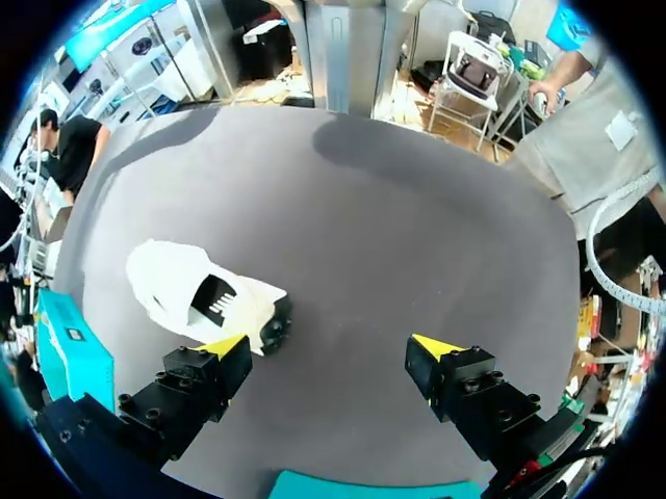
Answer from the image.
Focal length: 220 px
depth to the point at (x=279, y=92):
145 cm
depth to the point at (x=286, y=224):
32 cm
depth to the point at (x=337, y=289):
29 cm
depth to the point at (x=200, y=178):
35 cm
